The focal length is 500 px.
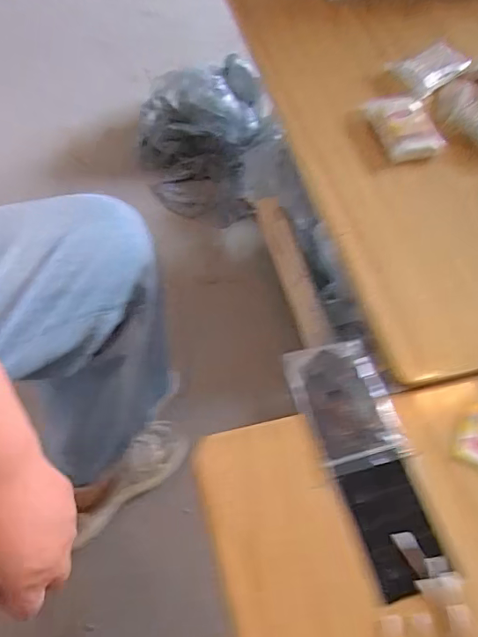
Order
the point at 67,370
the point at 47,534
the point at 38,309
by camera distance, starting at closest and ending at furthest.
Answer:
the point at 47,534 < the point at 38,309 < the point at 67,370

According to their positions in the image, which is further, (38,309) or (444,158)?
(444,158)

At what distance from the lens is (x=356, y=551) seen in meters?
0.35

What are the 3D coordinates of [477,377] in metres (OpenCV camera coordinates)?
(0.197, 0.049, 0.417)

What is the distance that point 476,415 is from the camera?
15.87 inches

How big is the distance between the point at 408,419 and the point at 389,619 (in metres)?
0.14

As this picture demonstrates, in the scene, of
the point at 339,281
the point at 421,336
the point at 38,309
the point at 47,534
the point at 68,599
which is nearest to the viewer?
the point at 47,534

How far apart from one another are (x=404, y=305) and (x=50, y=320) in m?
0.37

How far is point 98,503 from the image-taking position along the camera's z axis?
2.409 feet

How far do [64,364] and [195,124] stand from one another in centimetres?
82.1

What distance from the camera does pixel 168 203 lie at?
115.9 centimetres

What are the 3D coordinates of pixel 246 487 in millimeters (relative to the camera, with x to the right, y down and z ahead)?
(5, 120, 359)

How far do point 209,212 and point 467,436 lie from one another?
2.864 feet

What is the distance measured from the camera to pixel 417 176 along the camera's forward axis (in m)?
0.54

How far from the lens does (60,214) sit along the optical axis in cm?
47.3

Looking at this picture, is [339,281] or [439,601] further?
[339,281]

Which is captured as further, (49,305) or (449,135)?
(449,135)

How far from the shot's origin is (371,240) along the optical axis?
0.56 metres

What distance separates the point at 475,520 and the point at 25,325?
394 millimetres

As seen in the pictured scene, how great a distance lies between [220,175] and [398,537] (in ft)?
3.34

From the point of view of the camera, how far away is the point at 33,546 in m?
0.32

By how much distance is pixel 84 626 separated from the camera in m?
0.78

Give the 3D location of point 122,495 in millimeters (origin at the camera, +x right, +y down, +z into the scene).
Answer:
(-183, 279, 800)
